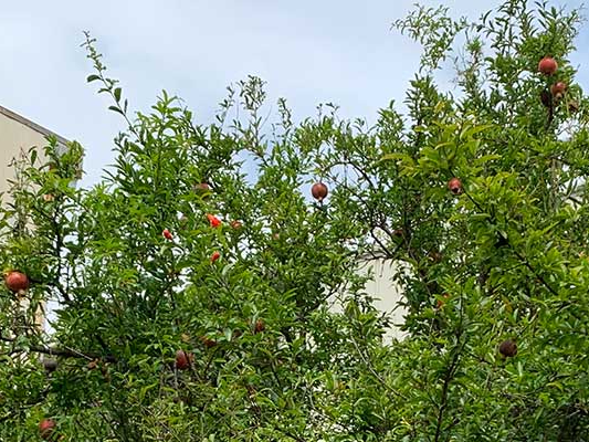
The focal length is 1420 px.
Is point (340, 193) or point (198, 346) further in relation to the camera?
point (340, 193)

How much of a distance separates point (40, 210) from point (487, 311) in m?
1.79

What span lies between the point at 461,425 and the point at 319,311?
4.46ft

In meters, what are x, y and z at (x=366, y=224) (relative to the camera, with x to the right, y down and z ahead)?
(0.29, 0.02, 5.77)

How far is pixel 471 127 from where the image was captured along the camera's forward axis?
402 cm

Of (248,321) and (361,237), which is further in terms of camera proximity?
(361,237)

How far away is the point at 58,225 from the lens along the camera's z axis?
16.4ft

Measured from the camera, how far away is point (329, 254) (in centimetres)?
535

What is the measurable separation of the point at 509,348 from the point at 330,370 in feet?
2.88

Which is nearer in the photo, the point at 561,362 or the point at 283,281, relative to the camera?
the point at 561,362

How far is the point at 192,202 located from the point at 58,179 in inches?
18.1

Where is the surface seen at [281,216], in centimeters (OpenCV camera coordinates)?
(-5, -2, 541)

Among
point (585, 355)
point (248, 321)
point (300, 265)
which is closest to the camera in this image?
point (585, 355)

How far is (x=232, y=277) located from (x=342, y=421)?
2.29ft

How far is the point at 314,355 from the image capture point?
5095mm

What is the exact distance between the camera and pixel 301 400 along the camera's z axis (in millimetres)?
4463

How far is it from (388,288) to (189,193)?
629 cm

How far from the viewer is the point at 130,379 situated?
4.75 metres

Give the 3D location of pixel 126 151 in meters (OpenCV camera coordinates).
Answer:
(-0.59, -0.24, 5.13)

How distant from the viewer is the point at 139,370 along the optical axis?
4898 millimetres

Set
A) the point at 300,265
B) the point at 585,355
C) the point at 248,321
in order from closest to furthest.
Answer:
the point at 585,355
the point at 248,321
the point at 300,265

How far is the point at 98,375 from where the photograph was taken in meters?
4.98

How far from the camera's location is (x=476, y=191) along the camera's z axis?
3.89 meters
